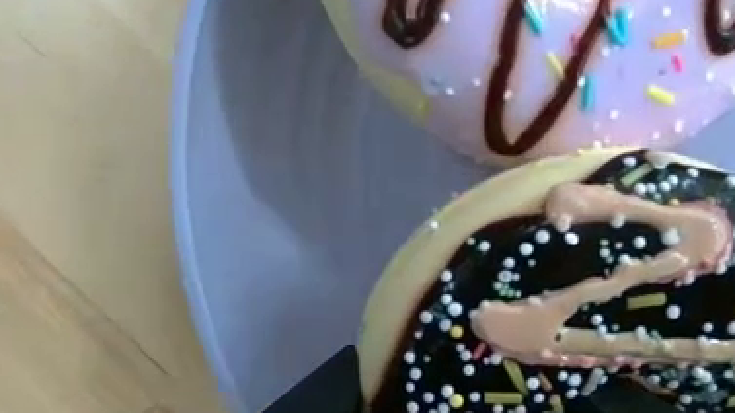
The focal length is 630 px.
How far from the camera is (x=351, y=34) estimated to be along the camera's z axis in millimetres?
110

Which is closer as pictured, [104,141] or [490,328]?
[490,328]

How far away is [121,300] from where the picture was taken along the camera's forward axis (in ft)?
0.470

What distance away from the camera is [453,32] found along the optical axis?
0.105 meters

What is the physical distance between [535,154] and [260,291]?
0.058 meters

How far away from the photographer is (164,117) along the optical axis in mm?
139

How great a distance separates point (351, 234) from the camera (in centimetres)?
13.3

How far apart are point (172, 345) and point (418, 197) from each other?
0.214ft

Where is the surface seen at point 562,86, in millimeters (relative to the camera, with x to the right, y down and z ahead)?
(32, -19, 103)

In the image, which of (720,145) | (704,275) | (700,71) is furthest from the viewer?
(720,145)

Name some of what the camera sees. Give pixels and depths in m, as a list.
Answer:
- lilac plate (264, 240): 0.125 m
- pink-striped donut (566, 6): 0.103 m

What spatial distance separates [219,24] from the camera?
0.118m

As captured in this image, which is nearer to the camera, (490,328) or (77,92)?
(490,328)

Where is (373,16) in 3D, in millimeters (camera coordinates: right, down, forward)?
(1, -31, 106)

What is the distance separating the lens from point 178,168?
11.5 centimetres

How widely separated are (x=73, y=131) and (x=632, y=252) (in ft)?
0.385

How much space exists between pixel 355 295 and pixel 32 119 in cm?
7.9

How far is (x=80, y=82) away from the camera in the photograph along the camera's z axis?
5.49 inches
